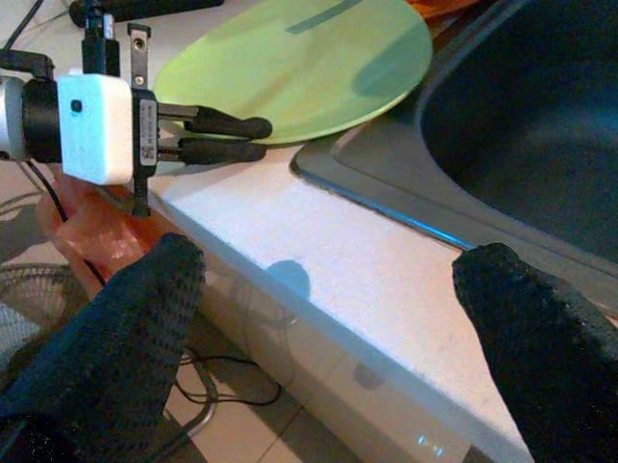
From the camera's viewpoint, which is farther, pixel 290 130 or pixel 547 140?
pixel 547 140

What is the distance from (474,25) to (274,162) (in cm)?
23.7

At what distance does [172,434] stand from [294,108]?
856 millimetres

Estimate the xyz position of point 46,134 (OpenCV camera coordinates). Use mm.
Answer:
(-145, -51, 214)

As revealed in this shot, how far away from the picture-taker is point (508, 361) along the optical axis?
0.079 meters

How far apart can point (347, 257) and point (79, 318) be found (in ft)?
0.542

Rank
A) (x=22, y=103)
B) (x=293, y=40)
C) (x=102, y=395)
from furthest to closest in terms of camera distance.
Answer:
1. (x=293, y=40)
2. (x=22, y=103)
3. (x=102, y=395)

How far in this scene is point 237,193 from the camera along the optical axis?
0.277m

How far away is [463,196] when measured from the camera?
0.230 meters

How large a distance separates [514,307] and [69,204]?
549mm

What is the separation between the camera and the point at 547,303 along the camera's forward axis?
69mm

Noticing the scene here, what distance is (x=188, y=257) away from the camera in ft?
0.304

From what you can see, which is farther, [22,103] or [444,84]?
[444,84]

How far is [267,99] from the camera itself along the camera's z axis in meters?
0.332

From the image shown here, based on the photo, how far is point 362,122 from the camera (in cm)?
27.5

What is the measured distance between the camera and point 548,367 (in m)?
0.068

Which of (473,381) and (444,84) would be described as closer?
(473,381)

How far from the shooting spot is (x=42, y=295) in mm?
778

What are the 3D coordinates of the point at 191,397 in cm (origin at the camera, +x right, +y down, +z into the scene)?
(-28.0, 40.9, 92.3)

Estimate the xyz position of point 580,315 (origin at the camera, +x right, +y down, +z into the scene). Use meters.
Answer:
(0.045, 0.015, 0.064)

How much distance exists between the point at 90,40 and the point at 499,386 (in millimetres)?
218

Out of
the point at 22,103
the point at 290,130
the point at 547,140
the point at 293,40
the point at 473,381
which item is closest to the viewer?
the point at 473,381

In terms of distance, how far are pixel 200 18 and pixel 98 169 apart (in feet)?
1.384
